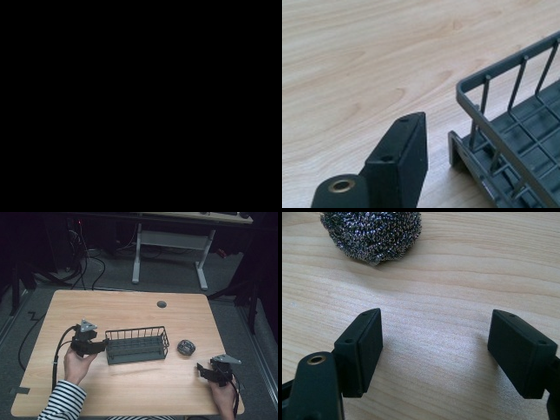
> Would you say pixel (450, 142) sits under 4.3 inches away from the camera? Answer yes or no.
no
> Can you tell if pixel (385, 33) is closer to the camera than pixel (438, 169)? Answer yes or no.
no
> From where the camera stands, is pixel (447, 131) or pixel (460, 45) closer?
pixel (447, 131)
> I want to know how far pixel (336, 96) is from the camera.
10.9 inches
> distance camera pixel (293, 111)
10.6 inches
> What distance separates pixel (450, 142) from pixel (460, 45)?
5.6 inches
